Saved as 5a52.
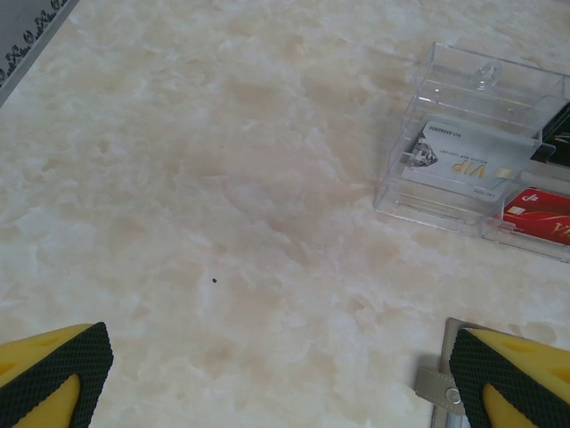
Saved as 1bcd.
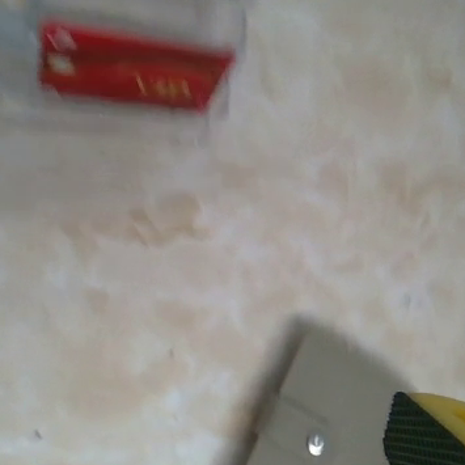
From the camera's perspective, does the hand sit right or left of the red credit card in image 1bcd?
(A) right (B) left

A

